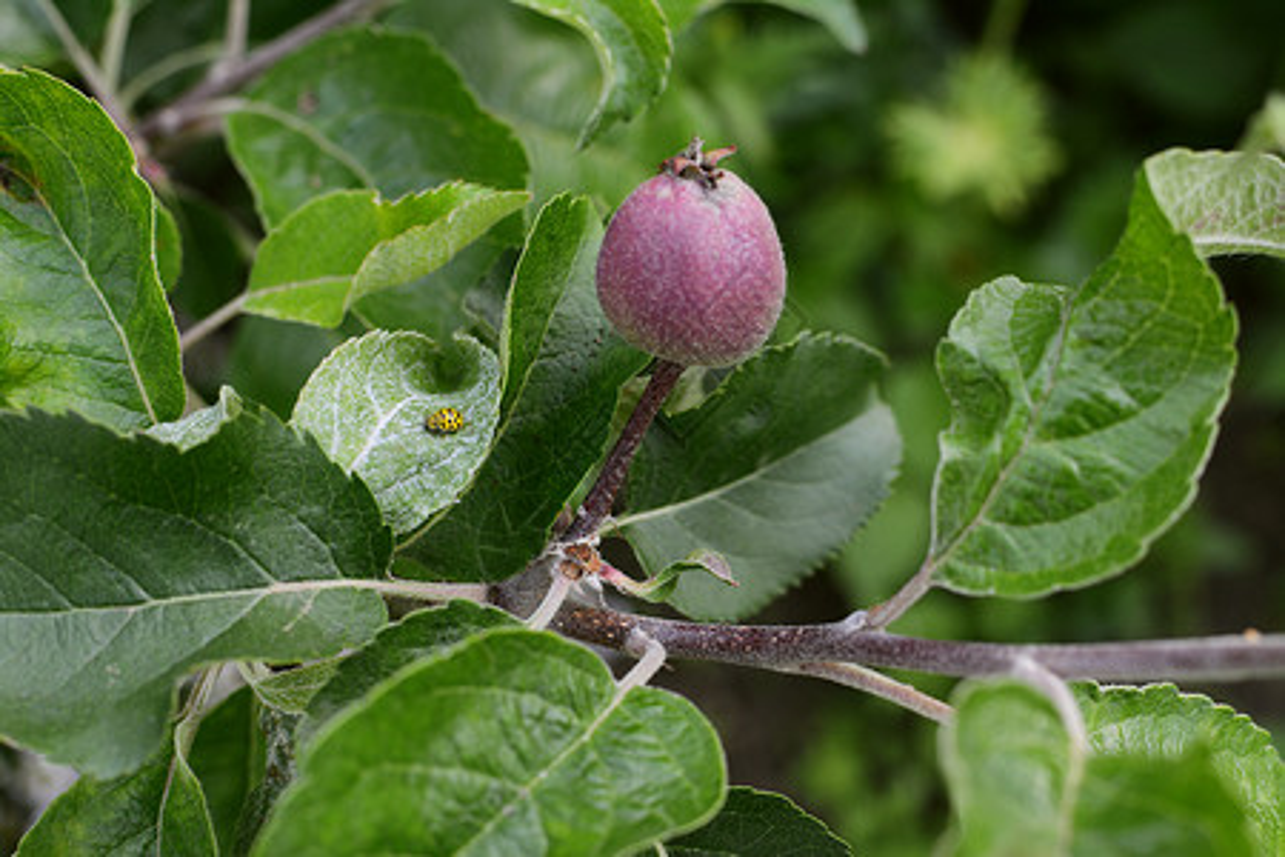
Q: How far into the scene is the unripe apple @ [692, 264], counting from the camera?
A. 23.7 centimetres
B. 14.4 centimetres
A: A. 23.7 centimetres
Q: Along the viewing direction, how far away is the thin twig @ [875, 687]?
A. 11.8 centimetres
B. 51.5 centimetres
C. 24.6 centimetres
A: C. 24.6 centimetres
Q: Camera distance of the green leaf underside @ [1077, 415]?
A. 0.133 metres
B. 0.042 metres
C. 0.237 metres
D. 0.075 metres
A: C. 0.237 metres
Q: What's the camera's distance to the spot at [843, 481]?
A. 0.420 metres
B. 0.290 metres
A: B. 0.290 metres
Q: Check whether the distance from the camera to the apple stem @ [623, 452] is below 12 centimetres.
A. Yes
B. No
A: B. No
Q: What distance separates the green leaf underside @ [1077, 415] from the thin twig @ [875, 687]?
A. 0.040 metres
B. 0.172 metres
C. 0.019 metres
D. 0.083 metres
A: A. 0.040 metres
